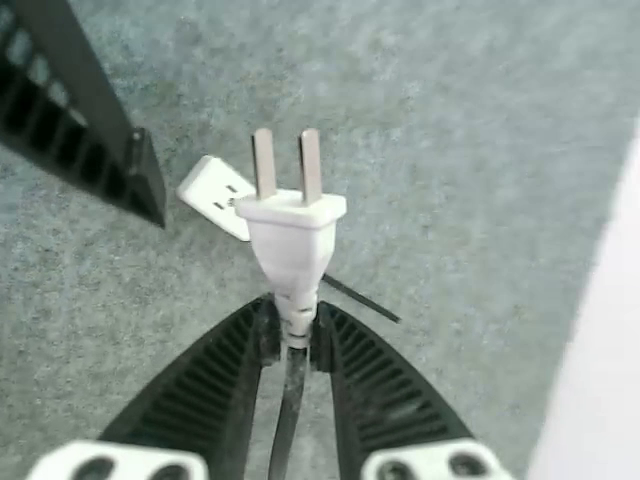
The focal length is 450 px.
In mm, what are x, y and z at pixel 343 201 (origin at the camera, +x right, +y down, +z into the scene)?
(3, -9, 105)

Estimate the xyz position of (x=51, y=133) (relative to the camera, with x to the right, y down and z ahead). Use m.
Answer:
(-0.038, -0.015, 0.062)

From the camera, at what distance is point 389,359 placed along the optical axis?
104 millimetres

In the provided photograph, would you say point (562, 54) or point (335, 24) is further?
point (562, 54)

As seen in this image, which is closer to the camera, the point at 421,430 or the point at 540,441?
the point at 421,430

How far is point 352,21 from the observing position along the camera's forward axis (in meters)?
0.278

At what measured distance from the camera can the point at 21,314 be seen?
24.5cm

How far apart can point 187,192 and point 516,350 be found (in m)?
0.334

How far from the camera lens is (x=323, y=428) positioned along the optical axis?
0.351 metres

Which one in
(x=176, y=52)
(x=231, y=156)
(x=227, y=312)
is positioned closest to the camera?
(x=176, y=52)

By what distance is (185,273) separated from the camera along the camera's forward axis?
27.6cm

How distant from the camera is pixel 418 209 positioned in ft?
1.101

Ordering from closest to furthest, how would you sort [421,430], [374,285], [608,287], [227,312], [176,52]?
[421,430], [176,52], [227,312], [374,285], [608,287]

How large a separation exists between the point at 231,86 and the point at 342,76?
7.1 centimetres

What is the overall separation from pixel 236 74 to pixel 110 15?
0.067 metres

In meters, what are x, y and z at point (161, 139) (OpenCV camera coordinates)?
(-0.094, -0.056, 0.251)

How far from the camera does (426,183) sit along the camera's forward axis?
1.091ft

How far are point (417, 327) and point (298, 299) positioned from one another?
0.268 metres

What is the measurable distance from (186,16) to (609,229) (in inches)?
16.01

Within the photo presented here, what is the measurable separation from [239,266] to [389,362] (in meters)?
0.200

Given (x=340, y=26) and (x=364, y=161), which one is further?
(x=364, y=161)

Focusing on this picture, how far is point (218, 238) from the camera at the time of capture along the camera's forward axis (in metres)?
0.279

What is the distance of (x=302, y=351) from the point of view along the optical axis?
0.125m
